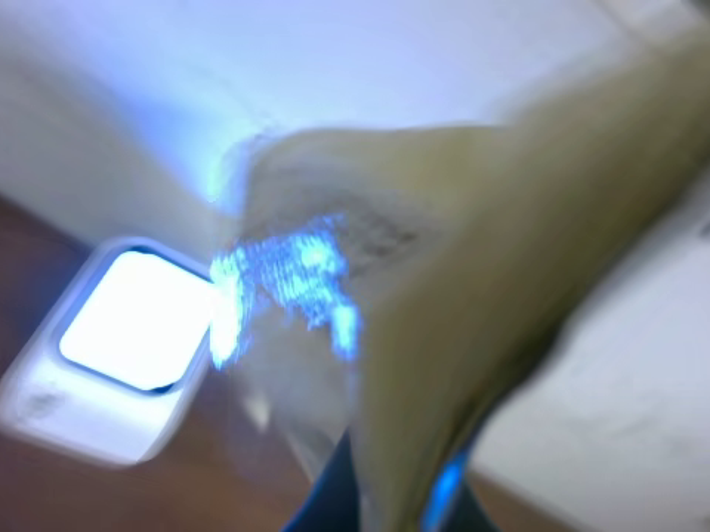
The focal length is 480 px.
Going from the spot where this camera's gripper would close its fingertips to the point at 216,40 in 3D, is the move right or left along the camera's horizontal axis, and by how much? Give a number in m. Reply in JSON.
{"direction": "left", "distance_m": 0.084}

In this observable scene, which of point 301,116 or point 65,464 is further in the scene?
point 65,464

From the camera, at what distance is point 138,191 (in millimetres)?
362

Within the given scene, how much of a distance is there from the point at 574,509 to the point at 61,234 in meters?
0.592

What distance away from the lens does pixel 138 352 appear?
12.26 inches

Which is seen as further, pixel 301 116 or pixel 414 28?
pixel 301 116

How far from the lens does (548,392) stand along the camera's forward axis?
0.405m

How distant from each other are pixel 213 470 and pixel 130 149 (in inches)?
9.39

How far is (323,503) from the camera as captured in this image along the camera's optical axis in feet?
0.203

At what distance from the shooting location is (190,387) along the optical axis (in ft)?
1.049

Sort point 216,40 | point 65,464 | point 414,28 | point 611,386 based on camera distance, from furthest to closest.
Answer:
point 611,386 > point 65,464 > point 216,40 > point 414,28

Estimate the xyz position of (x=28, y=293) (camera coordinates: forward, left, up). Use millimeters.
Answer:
(365, 235, -20)

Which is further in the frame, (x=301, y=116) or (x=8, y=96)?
(x=8, y=96)

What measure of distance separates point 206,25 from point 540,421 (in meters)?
0.414

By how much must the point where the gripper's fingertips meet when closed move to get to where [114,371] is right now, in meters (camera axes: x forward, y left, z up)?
(0.207, 0.152, -0.029)

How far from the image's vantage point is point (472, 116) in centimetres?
26.3

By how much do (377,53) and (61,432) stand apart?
296mm

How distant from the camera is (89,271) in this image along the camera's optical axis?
0.315 meters

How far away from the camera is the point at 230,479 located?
36.9cm

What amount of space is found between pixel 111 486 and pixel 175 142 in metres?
0.230

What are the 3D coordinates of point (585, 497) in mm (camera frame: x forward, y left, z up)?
(510, -255, -256)

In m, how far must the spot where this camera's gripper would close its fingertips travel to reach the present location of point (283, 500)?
0.330

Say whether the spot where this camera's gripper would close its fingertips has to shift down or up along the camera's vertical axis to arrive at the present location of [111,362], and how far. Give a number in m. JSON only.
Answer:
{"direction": "down", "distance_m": 0.024}

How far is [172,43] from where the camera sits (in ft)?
0.921

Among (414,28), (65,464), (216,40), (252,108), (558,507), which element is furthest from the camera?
(558,507)

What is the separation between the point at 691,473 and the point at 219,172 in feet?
1.658

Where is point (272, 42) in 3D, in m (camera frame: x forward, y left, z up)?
(0.265, 0.044, 0.123)
